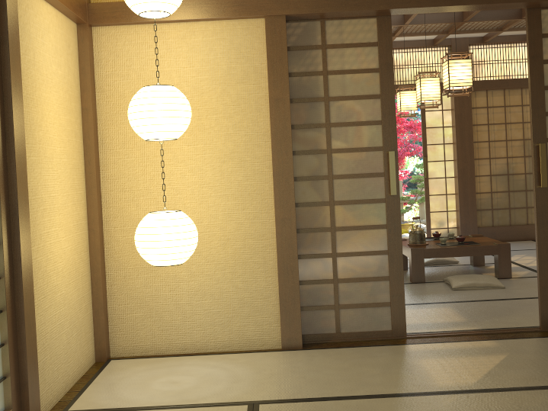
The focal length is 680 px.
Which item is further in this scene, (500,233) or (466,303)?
(500,233)

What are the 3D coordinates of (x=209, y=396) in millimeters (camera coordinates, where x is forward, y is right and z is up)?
(3671, -344, -1023)

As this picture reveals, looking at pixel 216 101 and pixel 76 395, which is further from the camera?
pixel 216 101

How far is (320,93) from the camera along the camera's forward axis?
15.3 feet

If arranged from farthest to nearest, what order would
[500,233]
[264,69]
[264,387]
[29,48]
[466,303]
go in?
[500,233] → [466,303] → [264,69] → [264,387] → [29,48]

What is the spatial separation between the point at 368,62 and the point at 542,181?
1443 millimetres

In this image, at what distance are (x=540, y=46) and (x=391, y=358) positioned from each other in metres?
2.36

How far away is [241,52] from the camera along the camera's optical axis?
4508 millimetres

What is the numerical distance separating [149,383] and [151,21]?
230 cm

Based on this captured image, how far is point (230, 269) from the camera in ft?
15.0

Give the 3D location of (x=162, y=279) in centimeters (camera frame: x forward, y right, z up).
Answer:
(458, -75, -50)

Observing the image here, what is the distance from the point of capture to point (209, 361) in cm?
434

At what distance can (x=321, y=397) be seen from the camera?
3.55 meters

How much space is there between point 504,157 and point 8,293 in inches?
325

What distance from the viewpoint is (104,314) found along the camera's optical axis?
4498 mm

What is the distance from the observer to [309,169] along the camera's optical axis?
4.68 metres

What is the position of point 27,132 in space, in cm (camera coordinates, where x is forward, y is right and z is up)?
(344, -126, 37)

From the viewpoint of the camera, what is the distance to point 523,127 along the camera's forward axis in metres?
9.85

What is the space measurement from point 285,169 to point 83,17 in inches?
64.4

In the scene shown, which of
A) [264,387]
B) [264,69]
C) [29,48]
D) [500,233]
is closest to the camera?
[29,48]

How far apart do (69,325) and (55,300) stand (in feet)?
0.99

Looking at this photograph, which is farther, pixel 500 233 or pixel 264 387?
pixel 500 233

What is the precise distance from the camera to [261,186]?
179 inches
